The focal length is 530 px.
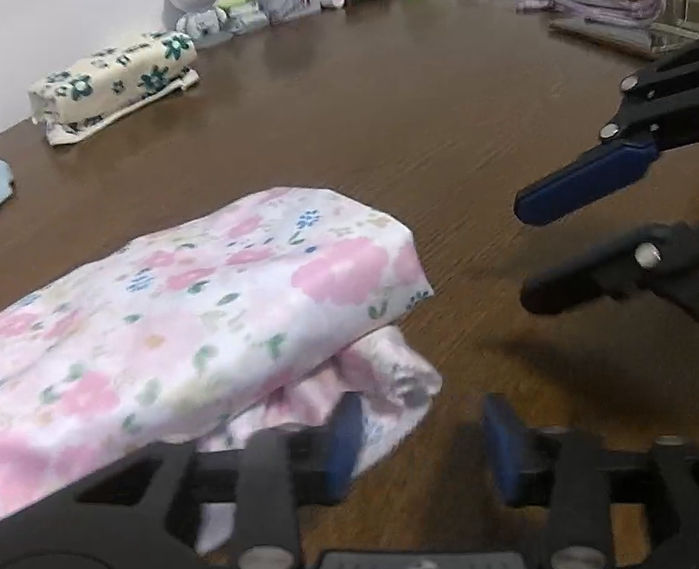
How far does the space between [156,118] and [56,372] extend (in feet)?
1.261

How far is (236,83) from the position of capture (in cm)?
51.3

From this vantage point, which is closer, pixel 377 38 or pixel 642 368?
pixel 642 368

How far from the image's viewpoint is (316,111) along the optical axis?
0.419 m

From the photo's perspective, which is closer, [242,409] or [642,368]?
[242,409]

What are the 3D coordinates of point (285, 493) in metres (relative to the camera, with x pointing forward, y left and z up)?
(0.085, 0.011, -0.035)

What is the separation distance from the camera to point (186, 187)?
13.52 inches

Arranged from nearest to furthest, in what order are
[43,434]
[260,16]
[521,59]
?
[43,434]
[521,59]
[260,16]

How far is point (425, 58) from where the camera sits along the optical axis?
50.4cm

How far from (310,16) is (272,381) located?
29.45 inches

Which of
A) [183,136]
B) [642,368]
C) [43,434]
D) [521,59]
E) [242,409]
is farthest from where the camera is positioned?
[521,59]

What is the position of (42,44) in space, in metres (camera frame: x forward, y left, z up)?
(0.581, 0.428, 0.316)

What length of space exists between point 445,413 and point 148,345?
0.103 metres

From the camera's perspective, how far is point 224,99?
1.581 feet

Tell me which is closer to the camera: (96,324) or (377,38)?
(96,324)

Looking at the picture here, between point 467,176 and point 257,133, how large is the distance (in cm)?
17.8

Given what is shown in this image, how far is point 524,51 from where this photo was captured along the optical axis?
1.671 feet

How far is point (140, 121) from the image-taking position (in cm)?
46.9

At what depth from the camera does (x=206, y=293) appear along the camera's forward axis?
0.166 m

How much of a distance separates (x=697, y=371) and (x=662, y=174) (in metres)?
0.169

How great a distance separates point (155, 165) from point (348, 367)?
279mm

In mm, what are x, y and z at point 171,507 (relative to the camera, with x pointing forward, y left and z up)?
(77, 30, -35)

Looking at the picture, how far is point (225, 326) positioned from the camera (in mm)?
154
